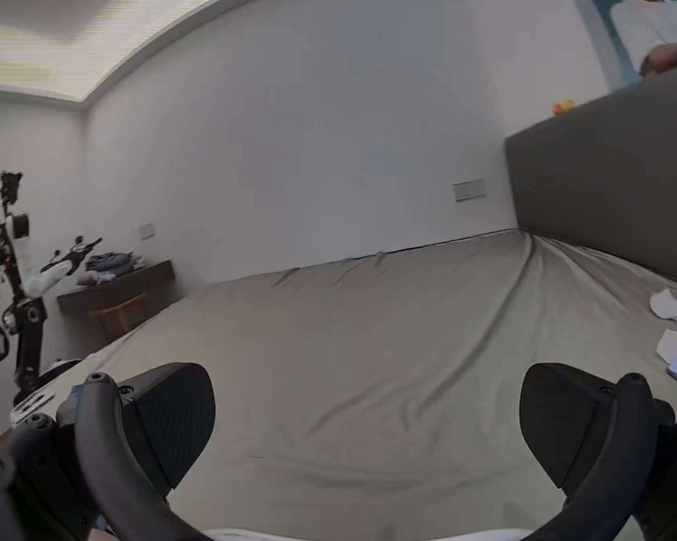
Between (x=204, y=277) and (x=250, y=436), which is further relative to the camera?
(x=204, y=277)

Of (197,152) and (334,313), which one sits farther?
(197,152)

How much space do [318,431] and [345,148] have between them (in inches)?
52.27

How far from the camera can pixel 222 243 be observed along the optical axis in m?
1.687

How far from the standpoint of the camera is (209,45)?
4.338 ft

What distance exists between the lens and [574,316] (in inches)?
15.95

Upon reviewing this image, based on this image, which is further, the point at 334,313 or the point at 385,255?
the point at 385,255

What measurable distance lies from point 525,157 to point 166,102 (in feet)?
7.548

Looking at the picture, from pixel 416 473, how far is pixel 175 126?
2.139 m

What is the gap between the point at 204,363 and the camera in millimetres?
719

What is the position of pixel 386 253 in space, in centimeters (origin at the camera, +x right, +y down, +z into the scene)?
(24.9, -8.7, 141.6)

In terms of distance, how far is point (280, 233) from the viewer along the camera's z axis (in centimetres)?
157.9

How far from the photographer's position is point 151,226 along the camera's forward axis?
1.790 metres

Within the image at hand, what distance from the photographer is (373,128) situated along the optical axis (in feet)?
4.290

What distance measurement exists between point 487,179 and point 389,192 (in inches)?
21.07

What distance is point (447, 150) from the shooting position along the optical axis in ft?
4.138

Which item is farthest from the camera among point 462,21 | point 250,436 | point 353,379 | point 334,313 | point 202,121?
point 202,121

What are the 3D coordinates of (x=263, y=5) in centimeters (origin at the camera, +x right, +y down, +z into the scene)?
(-54.8, -167.7, 118.1)

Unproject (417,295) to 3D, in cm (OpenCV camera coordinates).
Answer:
(23.2, 7.7, 79.3)

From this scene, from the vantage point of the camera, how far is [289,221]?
5.074 feet

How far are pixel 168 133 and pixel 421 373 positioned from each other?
2.069 m

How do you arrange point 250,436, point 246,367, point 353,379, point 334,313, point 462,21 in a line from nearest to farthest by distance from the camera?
point 250,436 → point 353,379 → point 246,367 → point 334,313 → point 462,21

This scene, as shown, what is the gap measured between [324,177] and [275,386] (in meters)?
1.161
